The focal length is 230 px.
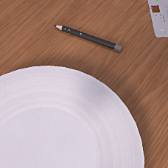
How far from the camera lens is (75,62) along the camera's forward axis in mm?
293

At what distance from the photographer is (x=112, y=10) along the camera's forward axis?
1.110ft

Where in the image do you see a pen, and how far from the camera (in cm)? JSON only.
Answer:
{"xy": [90, 37], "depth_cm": 30.4}

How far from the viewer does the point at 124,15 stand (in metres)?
0.333

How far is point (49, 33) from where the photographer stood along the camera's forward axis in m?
0.322

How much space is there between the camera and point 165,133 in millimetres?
241

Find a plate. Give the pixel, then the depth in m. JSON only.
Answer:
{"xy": [48, 143], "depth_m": 0.237}

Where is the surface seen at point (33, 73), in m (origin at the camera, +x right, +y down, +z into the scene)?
(-0.058, -0.012, 0.263)

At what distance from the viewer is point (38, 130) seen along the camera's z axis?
24.5 cm

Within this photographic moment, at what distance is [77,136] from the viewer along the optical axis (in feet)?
0.785

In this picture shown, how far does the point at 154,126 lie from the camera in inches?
9.66
